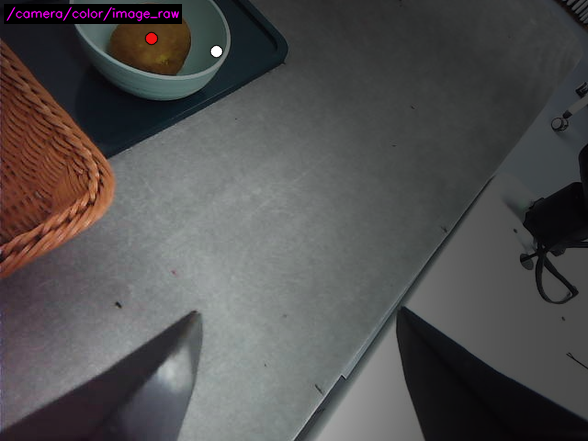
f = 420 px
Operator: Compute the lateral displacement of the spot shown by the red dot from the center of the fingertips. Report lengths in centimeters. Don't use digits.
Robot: Twelve centimetres left.
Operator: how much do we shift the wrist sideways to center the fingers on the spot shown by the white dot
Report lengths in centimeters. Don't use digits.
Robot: Seven centimetres left.
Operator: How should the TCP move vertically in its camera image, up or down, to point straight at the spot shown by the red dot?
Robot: Up.
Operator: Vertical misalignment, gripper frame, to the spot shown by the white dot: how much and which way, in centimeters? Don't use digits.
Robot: Eight centimetres up.
